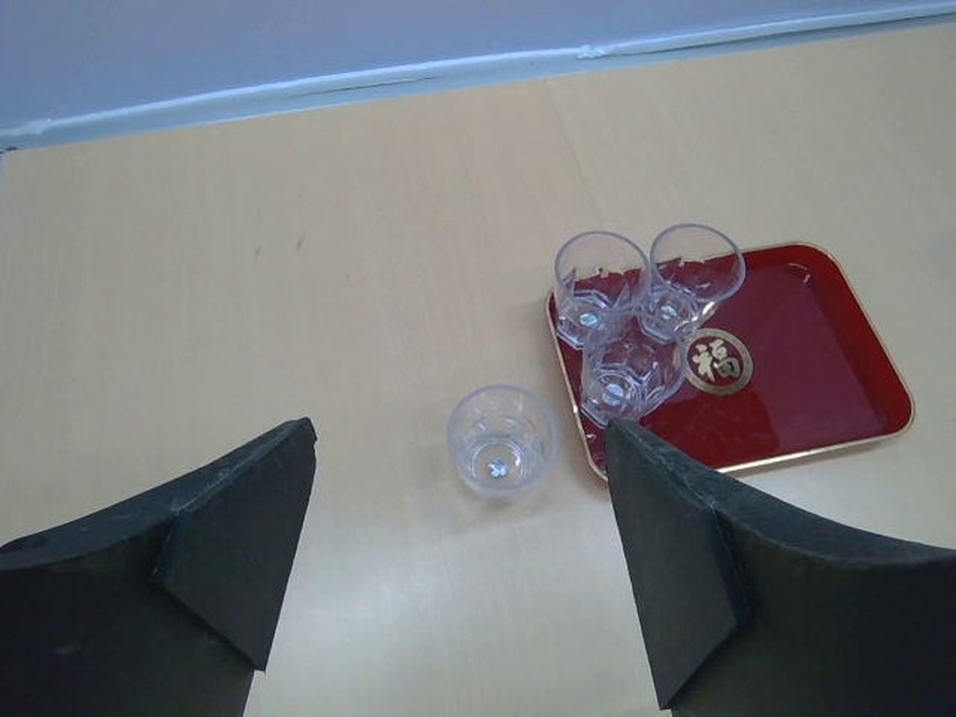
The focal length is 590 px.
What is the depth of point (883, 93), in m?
0.571
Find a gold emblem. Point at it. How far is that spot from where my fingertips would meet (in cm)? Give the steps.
Where the fingertips would meet: pixel (459, 430), depth ≈ 14.9 cm
Gold emblem: pixel (719, 357), depth ≈ 43.5 cm
Forward = object depth - fingertip depth = 43.5 - 14.9 = 28.6 cm
Right of the fingertips ≈ 18.3 cm
Down from the fingertips ≈ -2.3 cm
Distance = √(forward² + right² + down²) = √(28.6² + 18.3² + (-2.3)²) = 34.0 cm
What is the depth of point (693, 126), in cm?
54.4
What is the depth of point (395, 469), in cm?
39.4
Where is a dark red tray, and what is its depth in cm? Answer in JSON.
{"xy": [798, 381], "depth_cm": 42.8}
